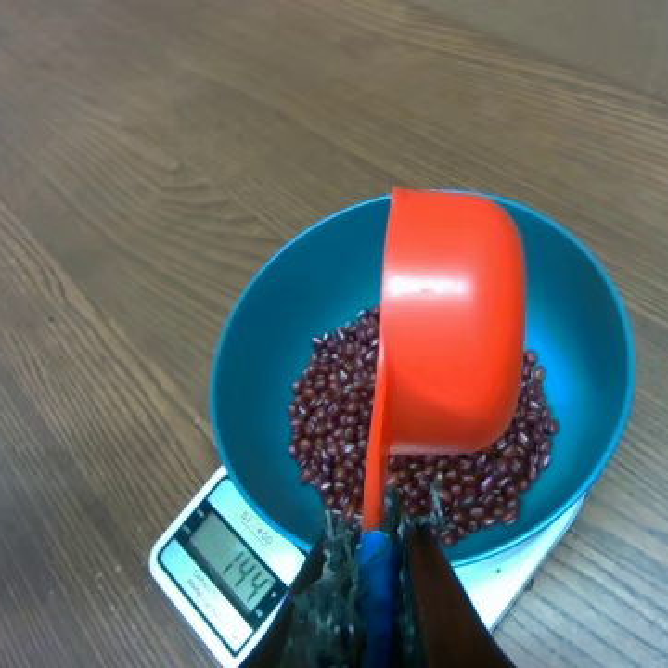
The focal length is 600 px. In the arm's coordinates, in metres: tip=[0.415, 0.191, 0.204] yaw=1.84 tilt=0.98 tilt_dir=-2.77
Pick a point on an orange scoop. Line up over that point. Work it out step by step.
Orange scoop: pixel (455, 271)
Spot straight below the gripper: (464, 648)
Gap right in the picture ≈ 0.013 m
Gap up in the picture ≈ 0.045 m
Picture right, in the arm's axes = (cos(yaw), sin(yaw)) = (cos(1.84), sin(1.84)) = (-0.266, 0.964)
Picture up, in the arm's axes = (-sin(yaw), cos(yaw)) = (-0.964, -0.266)
Move = gap right × picture right + gap up × picture up = 0.013 × (-0.266, 0.964) + 0.045 × (-0.964, -0.266) = (-0.047, 0.001) m
Goal = tip + move = (0.415, 0.191) + (-0.047, 0.001) = (0.368, 0.192) m
Distance to move = √((-0.047)² + 0.001²) = 0.047 m
Lined up already (within 0.02 m)? 0.047 ≥ 0.02, so no
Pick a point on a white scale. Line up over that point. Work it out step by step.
White scale: pixel (223, 565)
Spot straight below the gripper: (464, 648)
Gap right in the picture ≈ -0.116 m
Gap up in the picture ≈ 0.037 m
Picture right, in the arm's axes = (cos(yaw), sin(yaw)) = (cos(1.84), sin(1.84)) = (-0.266, 0.964)
Picture up, in the arm's axes = (-sin(yaw), cos(yaw)) = (-0.964, -0.266)
Move = gap right × picture right + gap up × picture up = -0.116 × (-0.266, 0.964) + 0.037 × (-0.964, -0.266) = (-0.005, -0.122) m
Goal = tip + move = (0.415, 0.191) + (-0.005, -0.122) = (0.410, 0.069) m
Distance to move = √((-0.005)² + (-0.122)²) = 0.122 m
Lined up already (within 0.02 m)? 0.122 ≥ 0.02, so no
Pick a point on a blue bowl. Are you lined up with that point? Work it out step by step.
Blue bowl: pixel (310, 290)
Spot straight below the gripper: (464, 648)
Gap right in the picture ≈ -0.063 m
Gap up in the picture ≈ 0.153 m
Picture right, in the arm's axes = (cos(yaw), sin(yaw)) = (cos(1.84), sin(1.84)) = (-0.266, 0.964)
Picture up, in the arm's axes = (-sin(yaw), cos(yaw)) = (-0.964, -0.266)
Move = gap right × picture right + gap up × picture up = -0.063 × (-0.266, 0.964) + 0.153 × (-0.964, -0.266) = (-0.131, -0.101) m
Goal = tip + move = (0.415, 0.191) + (-0.131, -0.101) = (0.284, 0.090) m
Distance to move = √((-0.131)² + (-0.101)²) = 0.165 m
Lined up (within 0.02 m)? 0.165 ≥ 0.02, so no
